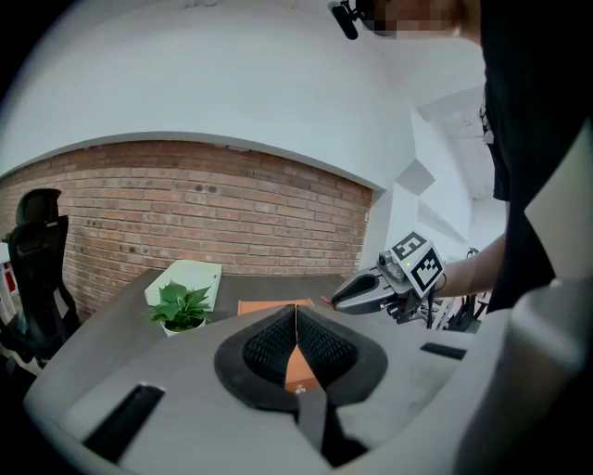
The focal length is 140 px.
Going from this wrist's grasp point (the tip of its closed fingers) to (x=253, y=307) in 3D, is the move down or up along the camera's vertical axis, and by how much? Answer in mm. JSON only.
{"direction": "down", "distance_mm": 161}

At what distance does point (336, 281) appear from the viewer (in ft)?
2.884

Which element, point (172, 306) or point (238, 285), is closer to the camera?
point (172, 306)

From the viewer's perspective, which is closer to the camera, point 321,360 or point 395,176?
point 321,360

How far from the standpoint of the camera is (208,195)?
0.635 metres

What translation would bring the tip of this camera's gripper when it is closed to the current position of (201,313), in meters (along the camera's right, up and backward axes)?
(-0.221, -0.115, -0.146)

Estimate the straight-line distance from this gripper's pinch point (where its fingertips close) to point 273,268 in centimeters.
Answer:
74.5

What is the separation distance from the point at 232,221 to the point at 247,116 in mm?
523

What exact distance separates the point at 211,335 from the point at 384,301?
242 millimetres

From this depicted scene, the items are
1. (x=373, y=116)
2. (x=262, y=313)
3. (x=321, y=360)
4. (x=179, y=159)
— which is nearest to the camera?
(x=321, y=360)

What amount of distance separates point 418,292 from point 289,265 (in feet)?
2.424

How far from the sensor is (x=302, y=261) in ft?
2.929

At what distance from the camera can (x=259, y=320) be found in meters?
0.077

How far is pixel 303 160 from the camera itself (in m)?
0.690

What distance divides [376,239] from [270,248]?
2.517 feet

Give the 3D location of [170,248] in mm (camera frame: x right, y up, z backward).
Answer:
(-673, -54, -595)

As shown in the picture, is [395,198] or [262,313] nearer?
[262,313]

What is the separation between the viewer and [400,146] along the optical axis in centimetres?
74.4

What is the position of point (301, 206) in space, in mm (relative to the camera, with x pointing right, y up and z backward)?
(29, 190, -832)

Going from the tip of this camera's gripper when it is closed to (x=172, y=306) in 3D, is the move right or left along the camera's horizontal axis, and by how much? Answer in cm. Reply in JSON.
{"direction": "left", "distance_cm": 29.5}

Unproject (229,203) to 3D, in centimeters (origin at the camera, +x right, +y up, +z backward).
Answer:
(-35.2, 18.0, -68.1)

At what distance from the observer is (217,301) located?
0.483 m

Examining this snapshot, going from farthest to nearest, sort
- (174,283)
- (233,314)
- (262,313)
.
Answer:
(233,314) > (174,283) > (262,313)

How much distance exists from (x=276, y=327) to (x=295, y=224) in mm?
770

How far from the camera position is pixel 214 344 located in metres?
0.050

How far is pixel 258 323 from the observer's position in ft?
0.243

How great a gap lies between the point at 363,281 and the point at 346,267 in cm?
83.7
